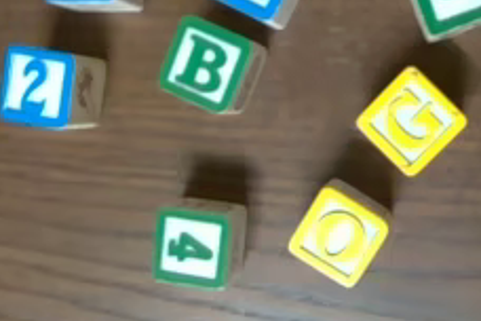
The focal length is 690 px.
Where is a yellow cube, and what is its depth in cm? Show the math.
Position in the image: (338, 241)
Edge pixels: (318, 271), (364, 197)
Size in the image = sqrt((364 - 318)**2 + (271 - 197)**2) = 87 px
True size ~ 3.3 cm
Distance = focal length * true size / size in the image = 690 * 3.3 / 87 = 26.2 cm
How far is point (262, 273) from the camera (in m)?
0.30
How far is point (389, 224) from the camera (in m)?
0.27
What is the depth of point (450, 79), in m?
0.28
